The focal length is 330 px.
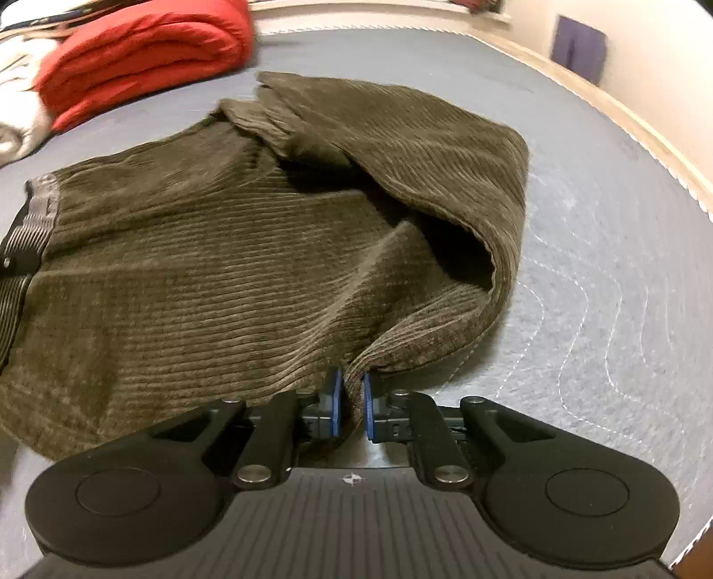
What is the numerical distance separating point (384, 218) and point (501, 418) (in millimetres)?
208

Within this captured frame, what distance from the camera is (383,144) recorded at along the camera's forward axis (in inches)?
10.48

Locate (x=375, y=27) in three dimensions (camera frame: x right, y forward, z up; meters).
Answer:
(0.071, 0.919, 0.998)

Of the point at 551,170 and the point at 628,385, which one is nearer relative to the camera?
the point at 628,385

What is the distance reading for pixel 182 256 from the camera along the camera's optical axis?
229 mm

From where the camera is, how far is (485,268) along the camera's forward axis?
0.684 feet

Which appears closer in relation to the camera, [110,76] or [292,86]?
[292,86]

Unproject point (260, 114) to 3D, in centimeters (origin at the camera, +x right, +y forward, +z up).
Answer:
(-10.7, 32.1, 20.9)

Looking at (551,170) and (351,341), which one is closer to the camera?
(351,341)

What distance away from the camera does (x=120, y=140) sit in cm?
42.0

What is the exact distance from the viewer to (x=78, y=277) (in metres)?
0.195

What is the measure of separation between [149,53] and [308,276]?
0.709 metres

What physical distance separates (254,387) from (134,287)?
5.06 inches

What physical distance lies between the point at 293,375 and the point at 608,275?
0.280 metres

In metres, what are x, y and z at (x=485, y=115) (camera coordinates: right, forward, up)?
(0.198, 0.432, 0.287)

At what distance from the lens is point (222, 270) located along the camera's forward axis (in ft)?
0.740

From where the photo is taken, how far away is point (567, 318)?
0.218 m

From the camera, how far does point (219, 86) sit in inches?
21.10

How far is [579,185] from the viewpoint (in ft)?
1.081

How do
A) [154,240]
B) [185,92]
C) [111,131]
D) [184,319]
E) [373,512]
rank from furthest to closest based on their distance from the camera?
[185,92], [111,131], [154,240], [184,319], [373,512]

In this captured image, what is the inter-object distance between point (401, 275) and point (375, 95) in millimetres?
272

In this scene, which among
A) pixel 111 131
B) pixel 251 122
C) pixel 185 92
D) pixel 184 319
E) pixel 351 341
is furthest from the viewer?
pixel 185 92

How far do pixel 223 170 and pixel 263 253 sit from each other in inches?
4.51
